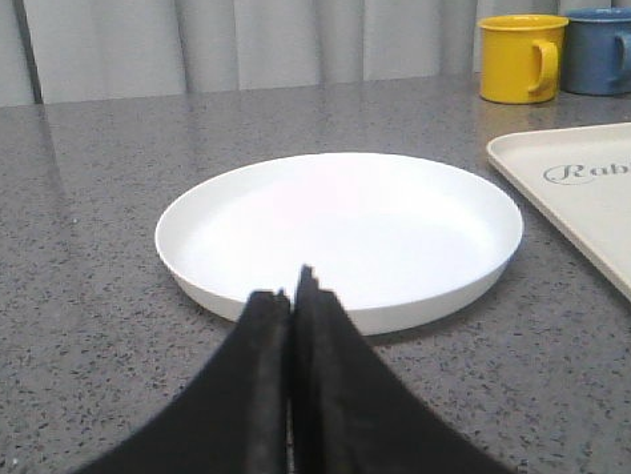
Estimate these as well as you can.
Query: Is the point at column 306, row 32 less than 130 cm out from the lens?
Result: Yes.
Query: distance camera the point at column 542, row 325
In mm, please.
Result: 280 mm.
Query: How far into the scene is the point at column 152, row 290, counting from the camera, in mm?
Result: 320 mm.
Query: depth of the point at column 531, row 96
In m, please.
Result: 0.584 m.
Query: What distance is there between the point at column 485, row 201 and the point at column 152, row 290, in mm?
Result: 184 mm.
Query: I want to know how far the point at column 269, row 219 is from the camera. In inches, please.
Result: 15.1 in.
